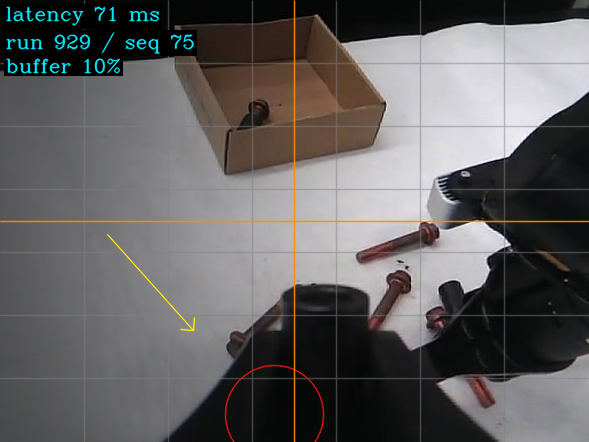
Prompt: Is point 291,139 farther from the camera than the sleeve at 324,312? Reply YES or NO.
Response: YES

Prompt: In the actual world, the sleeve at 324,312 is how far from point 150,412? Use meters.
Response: Best guess: 0.275m.

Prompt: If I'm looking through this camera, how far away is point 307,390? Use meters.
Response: That's 0.105m.

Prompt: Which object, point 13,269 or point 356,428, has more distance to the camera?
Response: Point 13,269.

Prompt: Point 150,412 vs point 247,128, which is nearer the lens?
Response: Point 150,412 is closer.

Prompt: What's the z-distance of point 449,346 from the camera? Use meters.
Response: It's roughly 0.301m from the lens.

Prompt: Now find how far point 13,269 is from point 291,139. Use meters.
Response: Looks like 0.229m.

